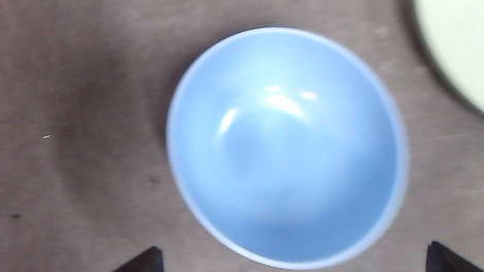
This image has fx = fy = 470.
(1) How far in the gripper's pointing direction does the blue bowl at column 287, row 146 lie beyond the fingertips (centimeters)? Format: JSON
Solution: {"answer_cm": 18.0}
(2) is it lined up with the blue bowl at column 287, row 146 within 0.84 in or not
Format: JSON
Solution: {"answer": false}
